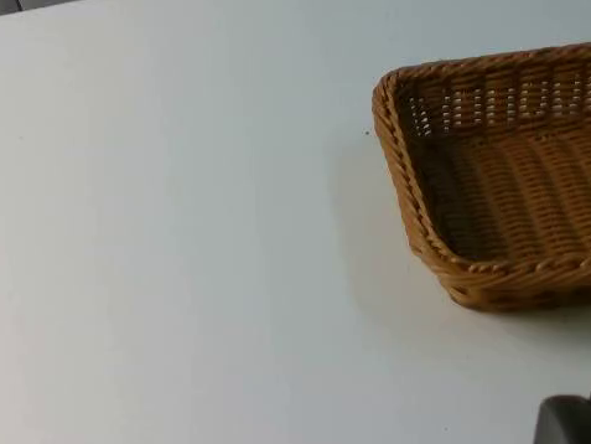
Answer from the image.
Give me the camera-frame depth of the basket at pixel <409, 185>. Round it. 0.47 m
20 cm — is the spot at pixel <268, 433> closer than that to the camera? no
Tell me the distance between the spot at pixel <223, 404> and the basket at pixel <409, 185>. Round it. 0.17 m
